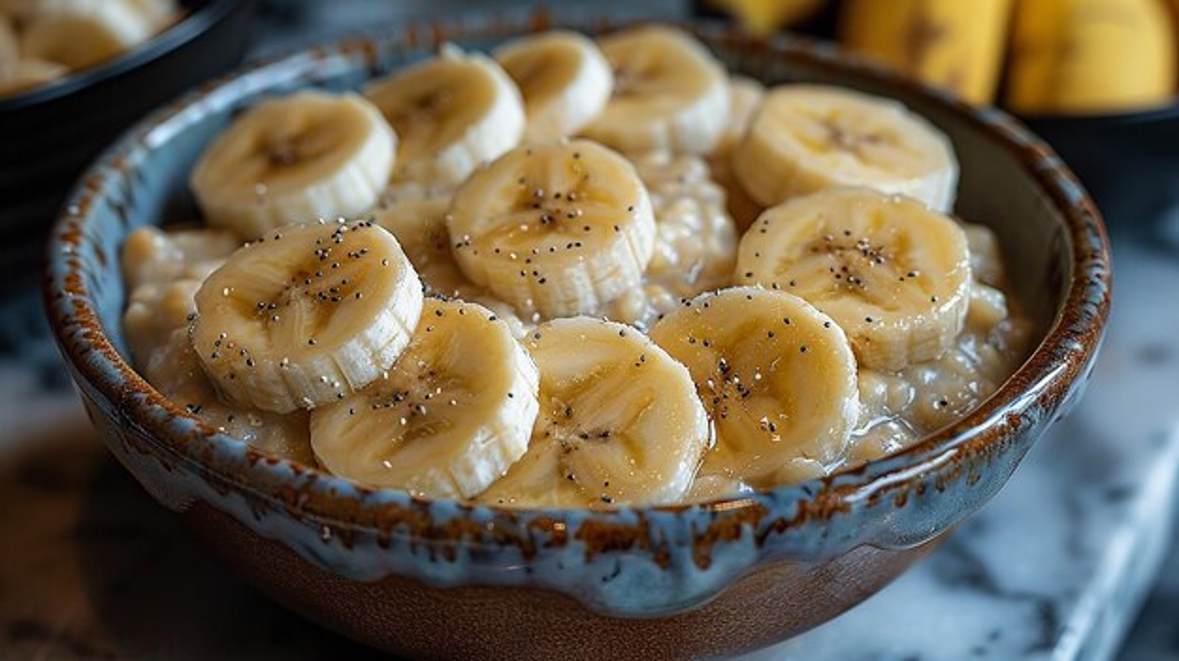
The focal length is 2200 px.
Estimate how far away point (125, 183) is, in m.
0.355
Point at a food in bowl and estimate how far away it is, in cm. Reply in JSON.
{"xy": [575, 283], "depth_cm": 32.0}
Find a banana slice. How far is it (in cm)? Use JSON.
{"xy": [867, 270], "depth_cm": 32.7}
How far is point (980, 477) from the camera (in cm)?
29.4
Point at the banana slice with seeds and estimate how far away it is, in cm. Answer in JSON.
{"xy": [306, 315], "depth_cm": 30.8}
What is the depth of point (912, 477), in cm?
28.5
